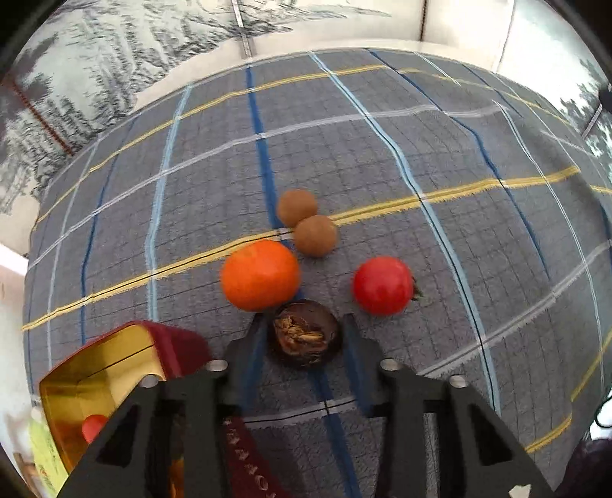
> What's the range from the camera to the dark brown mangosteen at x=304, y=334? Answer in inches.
4.1 inches
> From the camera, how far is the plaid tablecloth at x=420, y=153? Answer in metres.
0.168 metres
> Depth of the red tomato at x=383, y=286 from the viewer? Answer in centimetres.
10.8 centimetres
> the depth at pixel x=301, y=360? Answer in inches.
4.0 inches
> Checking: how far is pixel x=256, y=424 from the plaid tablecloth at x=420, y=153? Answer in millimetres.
231 millimetres
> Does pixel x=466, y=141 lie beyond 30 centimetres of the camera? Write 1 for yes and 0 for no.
0
